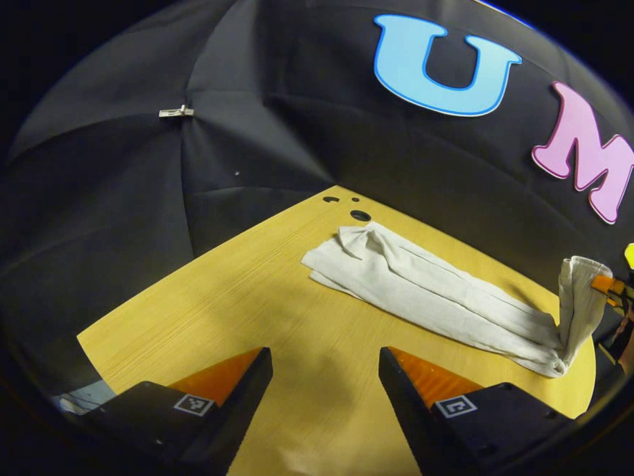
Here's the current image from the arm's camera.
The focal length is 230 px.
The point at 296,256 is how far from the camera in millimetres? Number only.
393
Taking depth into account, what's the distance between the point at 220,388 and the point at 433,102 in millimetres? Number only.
591
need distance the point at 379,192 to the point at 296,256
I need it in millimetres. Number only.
373
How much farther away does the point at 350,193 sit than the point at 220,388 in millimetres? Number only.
619
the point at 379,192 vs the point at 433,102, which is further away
point at 379,192
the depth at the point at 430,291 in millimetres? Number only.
365
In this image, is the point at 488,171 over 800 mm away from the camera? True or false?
false
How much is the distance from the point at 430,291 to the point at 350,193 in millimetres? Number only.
437
